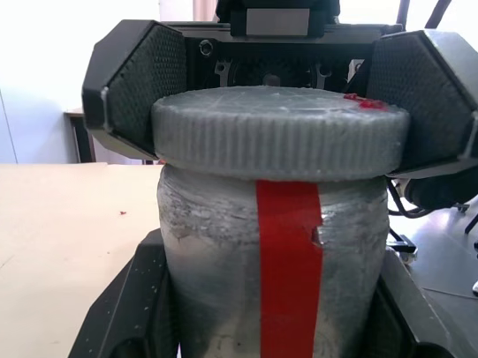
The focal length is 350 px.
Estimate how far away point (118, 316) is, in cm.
6.1
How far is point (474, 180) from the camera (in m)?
0.250
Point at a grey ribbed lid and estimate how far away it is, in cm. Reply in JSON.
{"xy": [251, 132], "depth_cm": 5.3}
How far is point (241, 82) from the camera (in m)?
0.116
